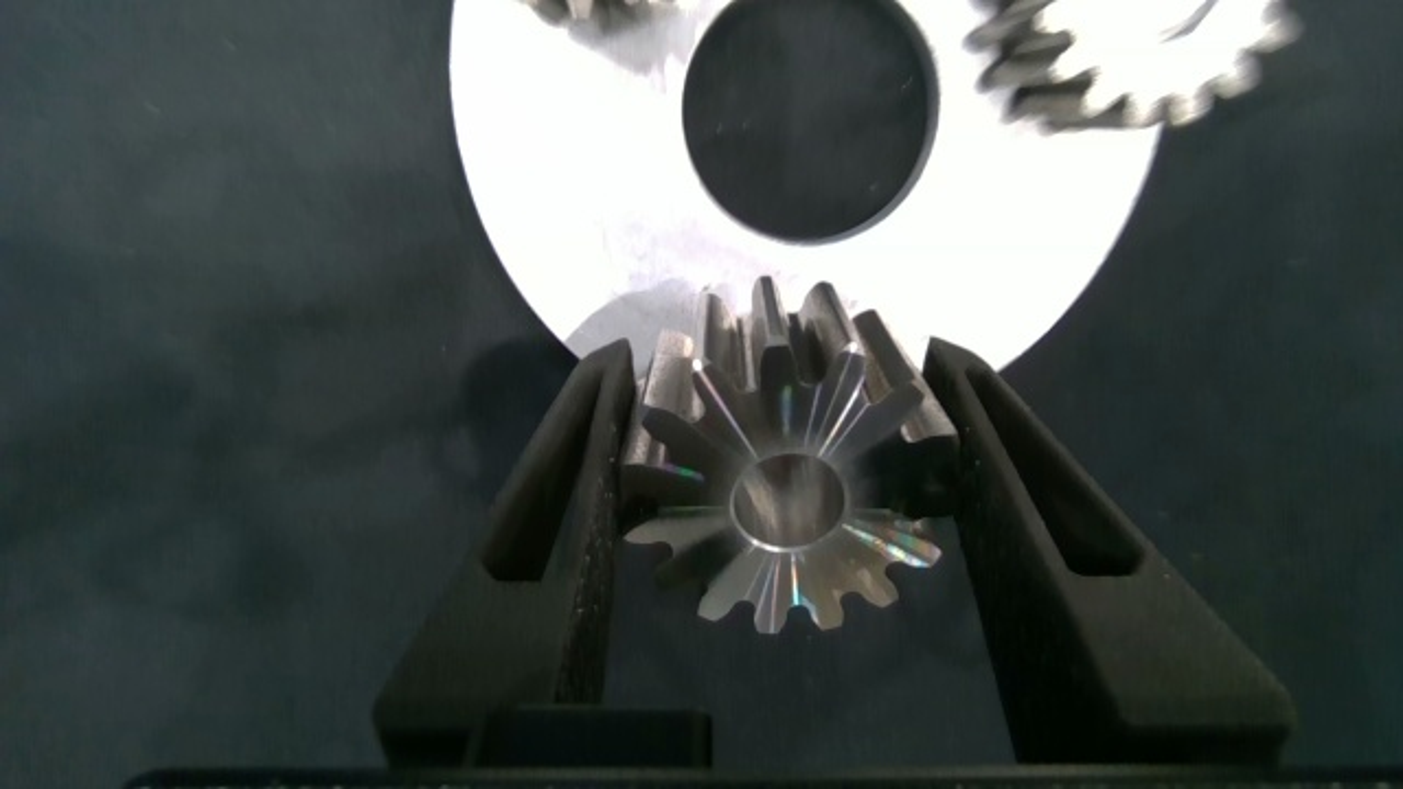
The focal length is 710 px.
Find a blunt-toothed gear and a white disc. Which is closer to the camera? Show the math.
Blunt-toothed gear: pixel (785, 417), depth ≈ 9.7 cm
White disc: pixel (610, 231), depth ≈ 14.4 cm
Compare the depths: 9.7 < 14.4
Closer: blunt-toothed gear
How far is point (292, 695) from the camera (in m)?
0.194
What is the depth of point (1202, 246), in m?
0.155
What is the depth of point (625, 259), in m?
0.145
